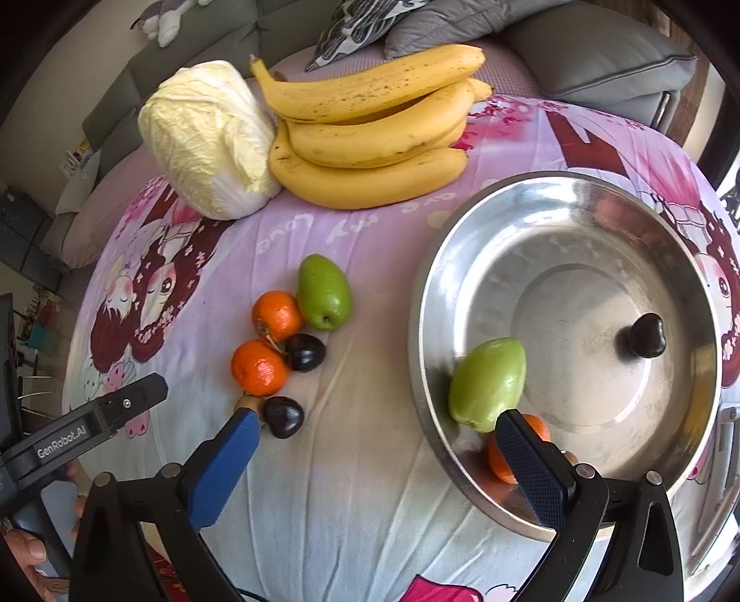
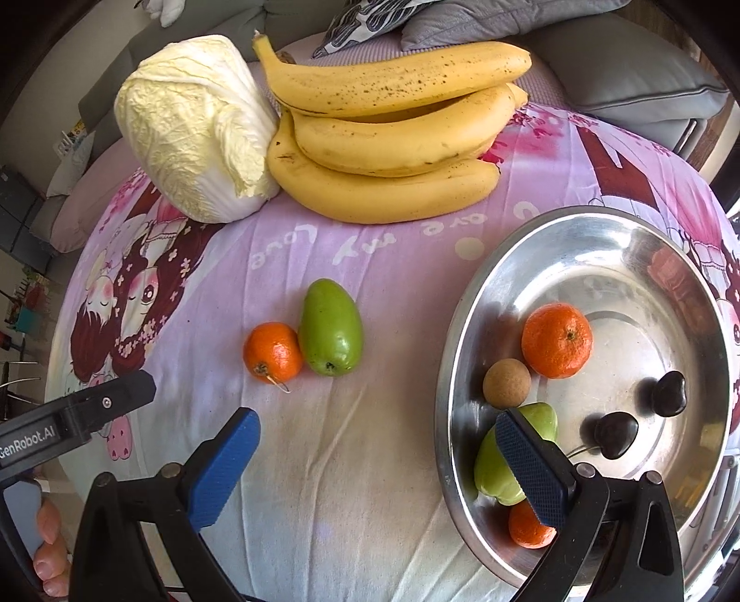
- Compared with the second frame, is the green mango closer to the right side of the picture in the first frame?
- yes
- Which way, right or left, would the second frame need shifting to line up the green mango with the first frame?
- right
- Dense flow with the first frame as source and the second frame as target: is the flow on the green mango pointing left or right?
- left
